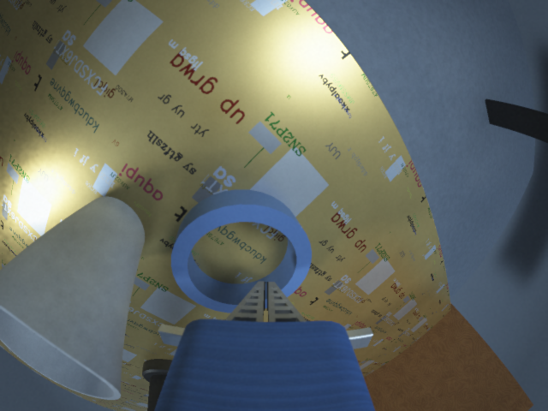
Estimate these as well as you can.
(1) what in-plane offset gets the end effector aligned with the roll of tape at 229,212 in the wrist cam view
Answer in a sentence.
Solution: You point straight at the roll of tape at 229,212 after moving 2.0 centimetres to the left and 5.1 centimetres up.
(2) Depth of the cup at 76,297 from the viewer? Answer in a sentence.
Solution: The camera is separated from the cup at 76,297 by 5.2 centimetres.
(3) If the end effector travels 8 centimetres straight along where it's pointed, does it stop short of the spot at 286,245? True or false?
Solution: false
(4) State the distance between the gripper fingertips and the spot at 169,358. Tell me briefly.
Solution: The spot at 169,358 lies roughly 21.9 centimetres from the fingertips.
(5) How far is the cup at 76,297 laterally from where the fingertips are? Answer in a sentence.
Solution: Centering the tool tip on the cup at 76,297 calls for a sideways translation of 7.0 centimetres to the left.
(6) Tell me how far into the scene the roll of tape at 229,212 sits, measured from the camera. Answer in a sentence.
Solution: In this image, the depth of the roll of tape at 229,212 is roughly 12.2 centimetres.
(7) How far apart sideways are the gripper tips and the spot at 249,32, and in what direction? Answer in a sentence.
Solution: Centering the tool tip on the spot at 249,32 calls for a sideways translation of 0.9 centimetres to the left.
